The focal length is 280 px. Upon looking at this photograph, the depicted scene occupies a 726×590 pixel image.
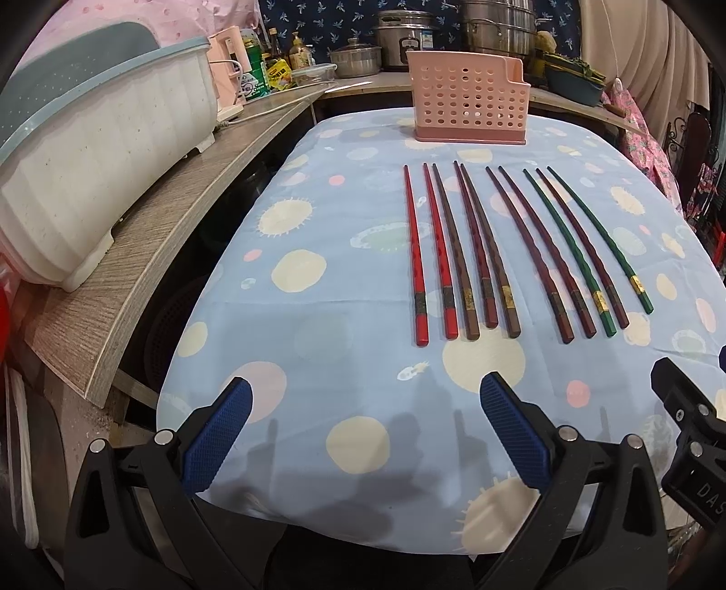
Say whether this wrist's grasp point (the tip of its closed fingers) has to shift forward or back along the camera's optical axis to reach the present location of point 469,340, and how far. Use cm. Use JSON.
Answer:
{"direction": "forward", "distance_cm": 4.1}

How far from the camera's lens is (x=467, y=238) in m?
0.229

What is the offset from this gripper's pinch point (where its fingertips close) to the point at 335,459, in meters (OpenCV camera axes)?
(-0.016, 0.057, 0.005)

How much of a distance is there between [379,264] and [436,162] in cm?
19.3

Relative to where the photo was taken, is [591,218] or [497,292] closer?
[497,292]

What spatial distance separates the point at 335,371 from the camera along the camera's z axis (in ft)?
0.561

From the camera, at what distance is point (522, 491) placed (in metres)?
0.106

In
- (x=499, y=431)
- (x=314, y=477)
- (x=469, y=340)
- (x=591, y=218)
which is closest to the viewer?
(x=499, y=431)

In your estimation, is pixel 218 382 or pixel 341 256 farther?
pixel 341 256

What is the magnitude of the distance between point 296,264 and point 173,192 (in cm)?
19.1

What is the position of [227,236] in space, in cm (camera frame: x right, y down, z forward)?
(-30.9, -13.1, 57.0)

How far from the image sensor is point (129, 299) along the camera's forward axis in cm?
15.0

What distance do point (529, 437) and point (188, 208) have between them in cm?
29.0

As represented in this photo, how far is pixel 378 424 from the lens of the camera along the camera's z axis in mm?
146

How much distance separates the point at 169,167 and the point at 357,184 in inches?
10.16

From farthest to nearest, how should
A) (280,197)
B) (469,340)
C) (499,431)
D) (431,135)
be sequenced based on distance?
(431,135)
(280,197)
(469,340)
(499,431)

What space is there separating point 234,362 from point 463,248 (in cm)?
20.2

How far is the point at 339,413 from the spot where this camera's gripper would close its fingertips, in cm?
4.4

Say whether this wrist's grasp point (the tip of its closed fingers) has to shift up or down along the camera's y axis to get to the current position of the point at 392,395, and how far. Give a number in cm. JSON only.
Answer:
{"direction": "down", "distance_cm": 2.5}

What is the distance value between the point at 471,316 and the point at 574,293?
0.304ft

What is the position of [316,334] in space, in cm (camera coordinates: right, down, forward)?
(-3.3, 2.8, 19.0)

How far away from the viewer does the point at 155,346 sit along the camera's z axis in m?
0.445

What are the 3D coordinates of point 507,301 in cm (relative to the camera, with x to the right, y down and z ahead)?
(10.2, 0.5, 18.0)

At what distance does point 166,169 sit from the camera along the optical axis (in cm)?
27.3

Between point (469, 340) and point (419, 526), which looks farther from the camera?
point (469, 340)

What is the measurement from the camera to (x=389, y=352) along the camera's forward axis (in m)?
0.174

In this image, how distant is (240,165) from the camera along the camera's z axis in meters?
0.282
